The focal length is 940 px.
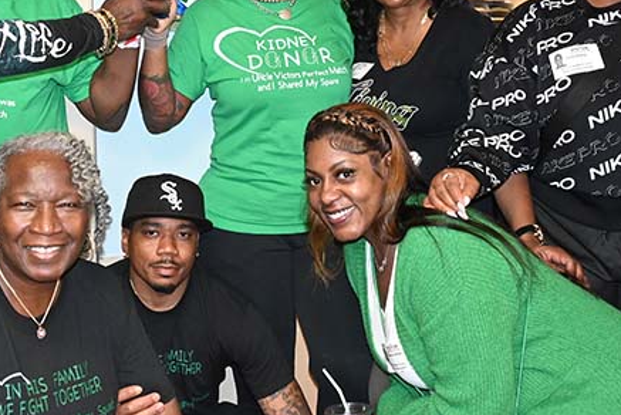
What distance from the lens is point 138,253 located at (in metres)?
2.26

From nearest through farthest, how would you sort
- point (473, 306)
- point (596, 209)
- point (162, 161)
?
point (473, 306)
point (596, 209)
point (162, 161)

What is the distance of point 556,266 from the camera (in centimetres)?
218

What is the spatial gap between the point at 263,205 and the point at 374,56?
502mm

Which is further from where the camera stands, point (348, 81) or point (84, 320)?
point (348, 81)

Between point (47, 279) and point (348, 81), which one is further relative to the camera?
point (348, 81)

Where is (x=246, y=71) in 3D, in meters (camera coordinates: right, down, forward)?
(-0.16, -0.34, 2.29)

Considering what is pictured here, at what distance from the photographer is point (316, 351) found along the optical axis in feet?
8.15

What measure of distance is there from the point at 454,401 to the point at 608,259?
570 millimetres

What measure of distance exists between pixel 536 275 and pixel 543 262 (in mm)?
164

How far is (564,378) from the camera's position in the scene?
187cm

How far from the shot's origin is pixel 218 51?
2.31m

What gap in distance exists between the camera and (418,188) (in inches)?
80.5

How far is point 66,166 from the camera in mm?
1800

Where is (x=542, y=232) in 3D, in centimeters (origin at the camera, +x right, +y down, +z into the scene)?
(54, 6, 226)

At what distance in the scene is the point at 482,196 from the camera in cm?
229

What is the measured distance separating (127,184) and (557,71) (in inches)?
49.9

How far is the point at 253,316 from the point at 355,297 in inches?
11.7

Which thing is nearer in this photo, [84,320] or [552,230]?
[84,320]

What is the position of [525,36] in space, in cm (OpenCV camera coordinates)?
(50, -40, 221)

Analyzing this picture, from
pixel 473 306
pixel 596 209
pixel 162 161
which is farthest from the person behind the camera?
pixel 162 161

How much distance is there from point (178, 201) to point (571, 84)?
3.09 ft

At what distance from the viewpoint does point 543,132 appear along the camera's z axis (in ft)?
7.21
